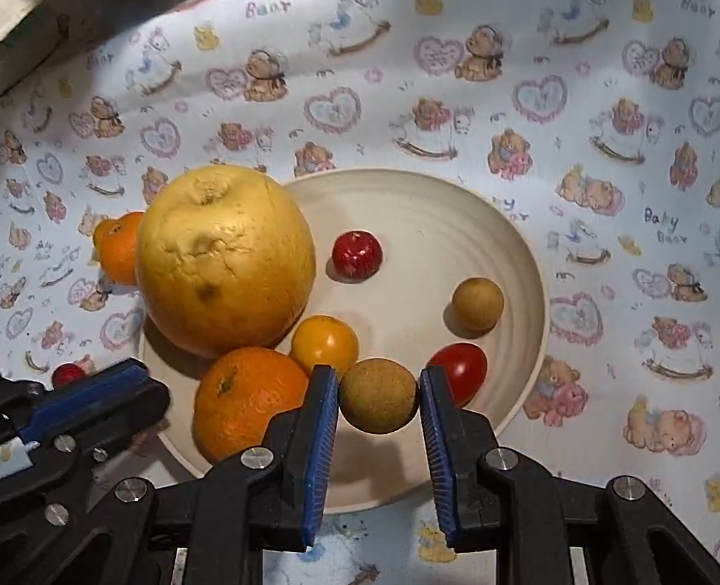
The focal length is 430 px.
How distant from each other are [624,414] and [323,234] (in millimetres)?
187

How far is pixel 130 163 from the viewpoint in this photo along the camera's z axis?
0.953 feet

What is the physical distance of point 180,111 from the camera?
253 millimetres

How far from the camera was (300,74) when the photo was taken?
230mm

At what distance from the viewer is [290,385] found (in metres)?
0.154

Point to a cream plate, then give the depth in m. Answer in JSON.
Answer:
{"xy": [531, 286], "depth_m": 0.180}

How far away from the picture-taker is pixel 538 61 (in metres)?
0.207

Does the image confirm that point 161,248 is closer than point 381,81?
Yes

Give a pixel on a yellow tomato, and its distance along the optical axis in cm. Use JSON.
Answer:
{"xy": [325, 345], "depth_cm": 17.1}

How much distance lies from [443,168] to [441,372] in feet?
0.610

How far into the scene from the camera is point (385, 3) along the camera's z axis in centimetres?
19.0

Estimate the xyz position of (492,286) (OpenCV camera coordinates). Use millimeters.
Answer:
(58, -2, 181)

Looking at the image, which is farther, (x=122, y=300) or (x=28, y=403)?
(x=122, y=300)

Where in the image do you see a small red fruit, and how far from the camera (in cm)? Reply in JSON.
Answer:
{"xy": [356, 255], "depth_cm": 21.3}

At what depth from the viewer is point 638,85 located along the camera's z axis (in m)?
0.201

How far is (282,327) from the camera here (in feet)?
0.616

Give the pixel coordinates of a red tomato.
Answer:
(456, 369)

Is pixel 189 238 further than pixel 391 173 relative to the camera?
No

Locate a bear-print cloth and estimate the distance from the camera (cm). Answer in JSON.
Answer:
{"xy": [655, 190], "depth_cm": 23.3}

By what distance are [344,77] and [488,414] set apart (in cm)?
20.1

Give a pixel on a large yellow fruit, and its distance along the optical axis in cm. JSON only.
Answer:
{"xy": [225, 262], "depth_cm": 15.8}

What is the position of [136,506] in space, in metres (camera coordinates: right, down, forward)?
(-0.043, 0.041, 0.065)

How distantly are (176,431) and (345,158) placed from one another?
0.655 feet
